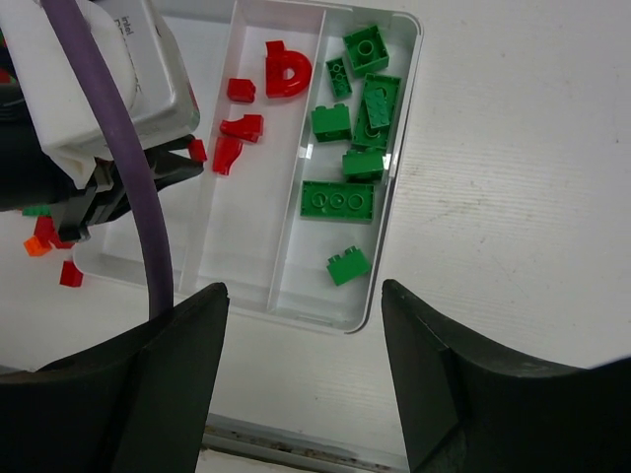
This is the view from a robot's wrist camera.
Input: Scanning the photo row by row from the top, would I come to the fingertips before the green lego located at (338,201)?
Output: No.
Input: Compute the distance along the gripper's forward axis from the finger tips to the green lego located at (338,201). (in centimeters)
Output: About 16.5 cm.
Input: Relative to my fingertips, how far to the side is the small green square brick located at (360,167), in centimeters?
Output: 4.0 cm to the right to line up with the small green square brick located at (360,167).
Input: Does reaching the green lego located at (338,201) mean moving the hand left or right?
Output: It's right for the green lego located at (338,201).
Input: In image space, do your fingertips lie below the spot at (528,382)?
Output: No.
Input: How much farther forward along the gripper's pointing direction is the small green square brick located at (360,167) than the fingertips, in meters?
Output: 0.159 m more.
